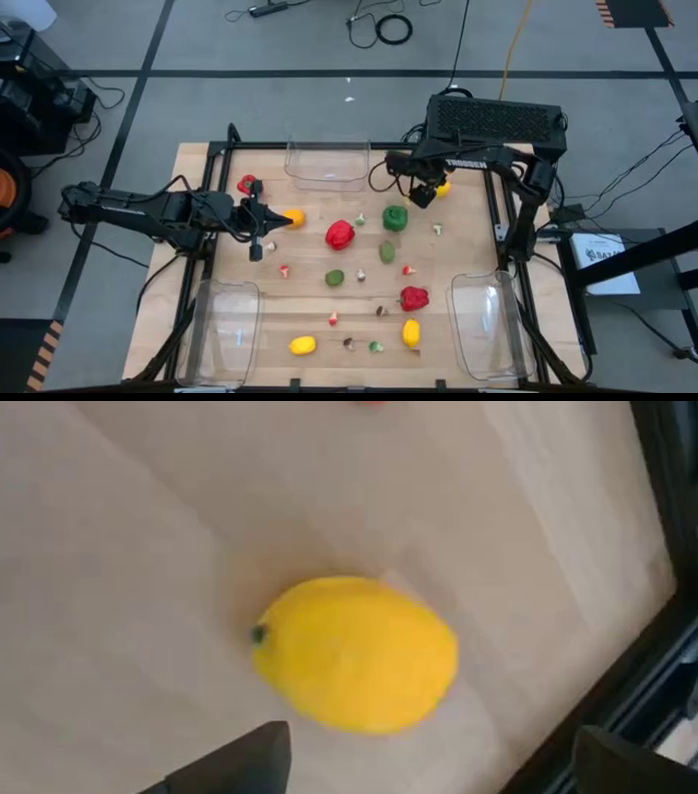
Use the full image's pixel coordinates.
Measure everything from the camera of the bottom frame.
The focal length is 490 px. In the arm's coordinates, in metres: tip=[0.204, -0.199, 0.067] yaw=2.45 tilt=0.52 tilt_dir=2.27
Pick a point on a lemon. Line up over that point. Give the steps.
Lemon: at (356, 653)
Going straight down, the gripper lands at: (359, 667)
Offset right in the picture ~ 0.000 m
Offset up in the picture ~ 0.004 m
Picture right, in the arm's axes = (cos(yaw), sin(yaw)) = (cos(2.45), sin(2.45)) = (-0.770, 0.638)
Picture up, in the arm's axes = (-sin(yaw), cos(yaw)) = (-0.638, -0.770)
Move = offset right * picture right + offset up * picture up = 0.000 * (-0.770, 0.638) + 0.004 * (-0.638, -0.770) = (-0.003, -0.003) m
Goal = tip + move = (0.204, -0.199) + (-0.003, -0.003) = (0.201, -0.202) m
Distance to move = sqrt((-0.003)**2 + (-0.003)**2) = 0.004 m
Lined up to begin with (within 0.02 m)? 0.004 < 0.02, so yes
